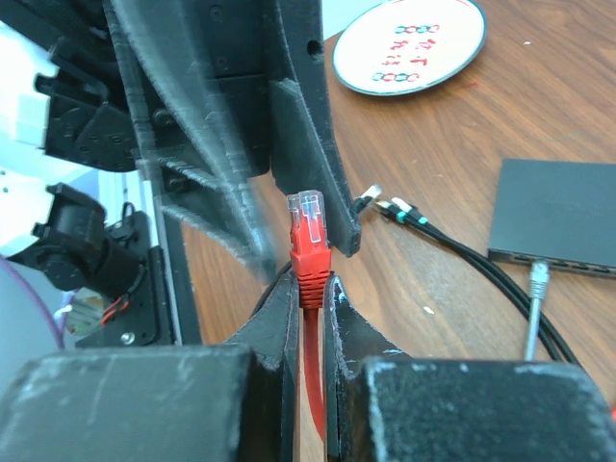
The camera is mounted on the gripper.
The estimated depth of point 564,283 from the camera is 318 millimetres.
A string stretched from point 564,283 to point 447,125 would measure 215 millimetres.
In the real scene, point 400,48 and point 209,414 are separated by 569 millimetres, point to point.
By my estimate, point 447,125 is 438 millimetres from the camera.
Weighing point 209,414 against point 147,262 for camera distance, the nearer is point 209,414.
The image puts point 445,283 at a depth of 352 millimetres.
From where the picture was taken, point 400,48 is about 515 millimetres away.
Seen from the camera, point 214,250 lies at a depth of 466 millimetres.
